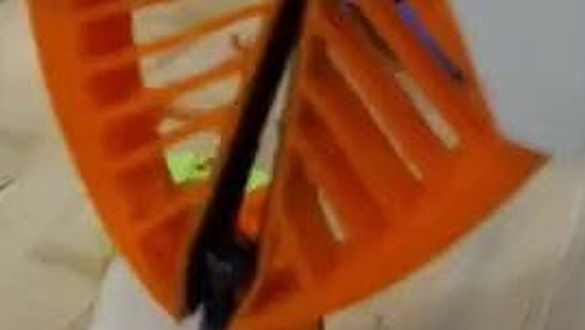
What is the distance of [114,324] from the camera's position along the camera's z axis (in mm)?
127

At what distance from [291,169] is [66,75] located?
0.143ft

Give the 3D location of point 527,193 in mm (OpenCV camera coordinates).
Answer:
(140, 17, 468)

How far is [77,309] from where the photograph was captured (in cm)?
36.6

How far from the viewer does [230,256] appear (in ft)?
0.506

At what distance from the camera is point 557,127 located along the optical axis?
119 millimetres

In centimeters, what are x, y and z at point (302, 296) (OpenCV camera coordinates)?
(0.2, 2.5, 15.1)

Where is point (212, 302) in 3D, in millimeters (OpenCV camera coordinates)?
(-16, 27, 159)

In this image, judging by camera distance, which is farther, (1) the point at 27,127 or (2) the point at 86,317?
(1) the point at 27,127

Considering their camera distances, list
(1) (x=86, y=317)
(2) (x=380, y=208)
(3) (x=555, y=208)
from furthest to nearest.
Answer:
(3) (x=555, y=208), (1) (x=86, y=317), (2) (x=380, y=208)

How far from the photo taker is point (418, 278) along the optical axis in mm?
402

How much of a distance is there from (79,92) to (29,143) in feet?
1.107

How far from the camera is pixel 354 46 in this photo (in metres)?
0.132

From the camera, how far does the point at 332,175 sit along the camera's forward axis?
0.143 meters

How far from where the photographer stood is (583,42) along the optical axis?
0.112m

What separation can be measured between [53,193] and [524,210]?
0.263 metres

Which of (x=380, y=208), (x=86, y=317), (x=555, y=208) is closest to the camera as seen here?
(x=380, y=208)

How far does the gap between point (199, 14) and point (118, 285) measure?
0.487 metres

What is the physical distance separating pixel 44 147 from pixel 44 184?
0.113 ft

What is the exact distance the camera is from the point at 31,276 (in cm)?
38.0
